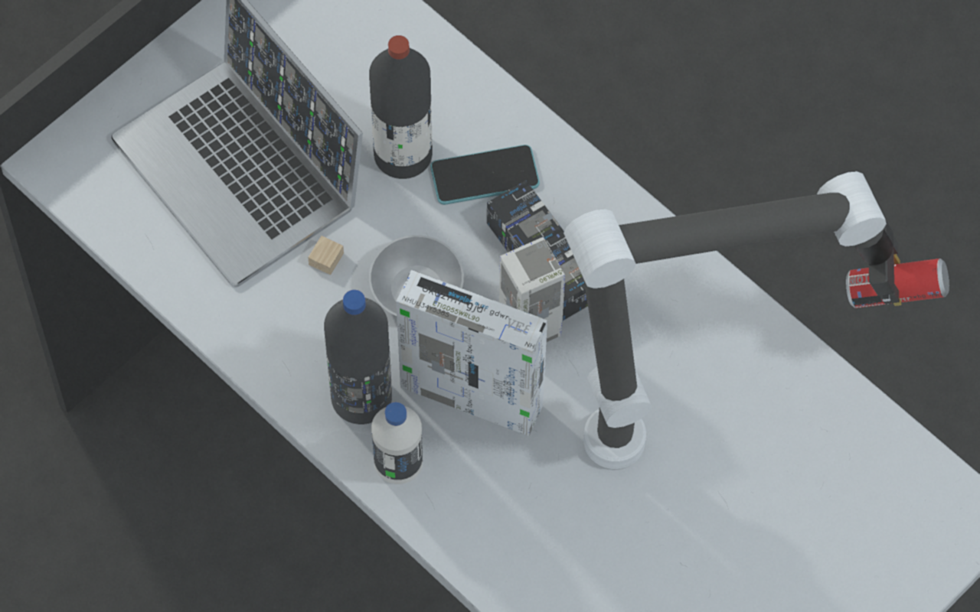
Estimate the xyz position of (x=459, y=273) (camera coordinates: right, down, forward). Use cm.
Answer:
(-4.4, -4.7, 430.7)

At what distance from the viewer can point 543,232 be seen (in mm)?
4302

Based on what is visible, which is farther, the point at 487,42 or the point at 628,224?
the point at 487,42

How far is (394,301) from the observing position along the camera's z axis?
14.168 ft

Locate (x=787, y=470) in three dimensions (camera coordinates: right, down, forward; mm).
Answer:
(421, 233, 4211)

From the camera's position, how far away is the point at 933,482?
13.792 ft

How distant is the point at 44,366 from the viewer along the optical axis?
5.25m

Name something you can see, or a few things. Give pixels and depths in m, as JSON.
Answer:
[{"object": "bottle", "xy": [401, 110], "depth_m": 4.235}, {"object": "phone", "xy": [483, 174], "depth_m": 4.412}]

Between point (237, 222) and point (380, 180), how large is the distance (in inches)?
8.77

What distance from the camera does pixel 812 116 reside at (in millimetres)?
5483

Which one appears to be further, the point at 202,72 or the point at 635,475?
the point at 202,72

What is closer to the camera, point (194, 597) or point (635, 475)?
point (635, 475)

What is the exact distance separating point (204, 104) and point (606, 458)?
2.735 ft

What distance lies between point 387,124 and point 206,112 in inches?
12.90

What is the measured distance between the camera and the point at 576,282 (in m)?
4.27

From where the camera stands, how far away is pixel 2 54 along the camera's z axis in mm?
5532

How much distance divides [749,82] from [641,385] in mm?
1568

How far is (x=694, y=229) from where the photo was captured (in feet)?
12.18
